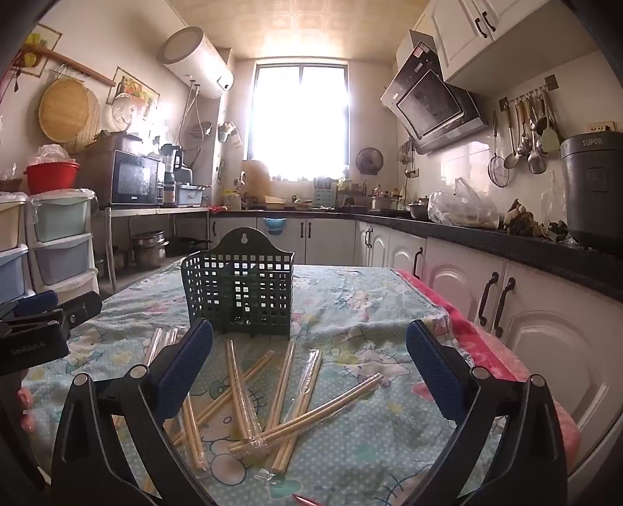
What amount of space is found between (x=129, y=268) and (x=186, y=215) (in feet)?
2.970

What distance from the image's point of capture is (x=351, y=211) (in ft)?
7.190

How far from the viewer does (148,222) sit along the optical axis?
1547mm

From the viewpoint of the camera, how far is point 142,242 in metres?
1.118

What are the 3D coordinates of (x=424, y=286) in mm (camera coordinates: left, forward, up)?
(-316, 601, -84)

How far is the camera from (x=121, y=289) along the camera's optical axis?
0.860m

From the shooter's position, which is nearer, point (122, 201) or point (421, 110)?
point (122, 201)

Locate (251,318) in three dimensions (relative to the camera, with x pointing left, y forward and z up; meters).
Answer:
(0.089, 0.353, -0.096)

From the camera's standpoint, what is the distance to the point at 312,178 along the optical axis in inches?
96.20

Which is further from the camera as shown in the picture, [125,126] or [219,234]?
[219,234]

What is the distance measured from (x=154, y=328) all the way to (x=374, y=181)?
7.914 feet

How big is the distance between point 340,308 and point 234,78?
2963mm

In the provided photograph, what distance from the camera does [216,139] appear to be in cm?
205.6

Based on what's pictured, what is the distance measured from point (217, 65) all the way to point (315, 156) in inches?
56.04

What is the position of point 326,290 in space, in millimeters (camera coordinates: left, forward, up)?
(-42, 578, -83)

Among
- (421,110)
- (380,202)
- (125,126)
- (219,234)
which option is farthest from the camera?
(219,234)

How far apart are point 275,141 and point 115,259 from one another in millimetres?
2036

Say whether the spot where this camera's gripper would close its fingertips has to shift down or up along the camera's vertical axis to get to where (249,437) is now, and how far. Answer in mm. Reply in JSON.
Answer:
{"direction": "down", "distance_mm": 114}

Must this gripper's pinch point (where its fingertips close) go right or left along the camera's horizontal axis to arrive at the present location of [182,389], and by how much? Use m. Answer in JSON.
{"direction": "left", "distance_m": 0.048}

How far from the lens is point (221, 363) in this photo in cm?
27.1

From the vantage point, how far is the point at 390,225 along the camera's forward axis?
111.3 cm

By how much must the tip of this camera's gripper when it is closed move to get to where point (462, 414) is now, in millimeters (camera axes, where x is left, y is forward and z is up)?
(-47, -78, -13)

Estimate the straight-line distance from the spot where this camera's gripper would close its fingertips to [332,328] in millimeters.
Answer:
260

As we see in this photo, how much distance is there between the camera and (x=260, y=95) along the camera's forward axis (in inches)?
92.16

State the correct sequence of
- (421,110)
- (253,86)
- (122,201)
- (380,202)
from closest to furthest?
(122,201)
(421,110)
(380,202)
(253,86)

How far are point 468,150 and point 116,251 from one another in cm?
218.7

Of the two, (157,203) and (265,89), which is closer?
(157,203)
